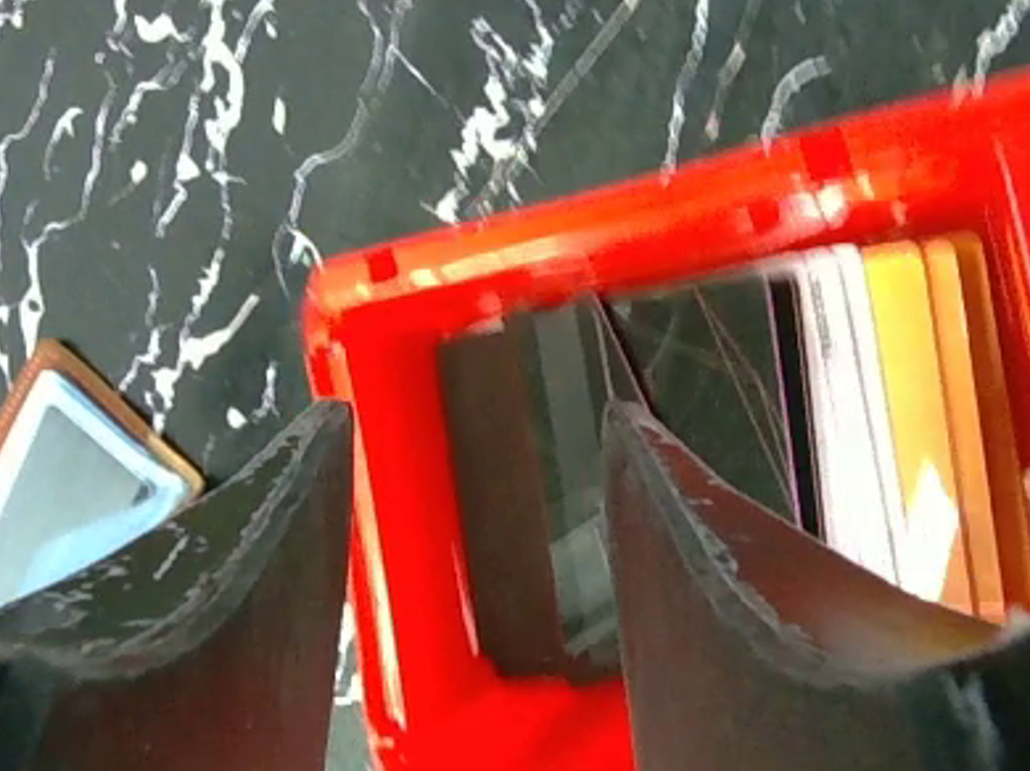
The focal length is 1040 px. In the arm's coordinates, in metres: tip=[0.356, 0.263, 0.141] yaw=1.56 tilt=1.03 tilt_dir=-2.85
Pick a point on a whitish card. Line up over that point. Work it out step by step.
Whitish card: pixel (838, 402)
Spot straight below the gripper: (708, 412)
Gap right in the picture: about 0.034 m
Gap up in the picture: about 0.002 m
Picture right, in the arm's axes = (cos(yaw), sin(yaw)) = (cos(1.56), sin(1.56)) = (0.011, 1.000)
Picture up, in the arm's axes = (-sin(yaw), cos(yaw)) = (-1.000, 0.011)
Move = gap right * picture right + gap up * picture up = 0.034 * (0.011, 1.000) + 0.002 * (-1.000, 0.011) = (-0.002, 0.034) m
Target = tip + move = (0.356, 0.263) + (-0.002, 0.034) = (0.354, 0.297) m
Length of the move = sqrt((-0.002)^2 + 0.034^2) = 0.034 m
Lined up before moving (within 0.02 m)? 0.034 >= 0.02, so no
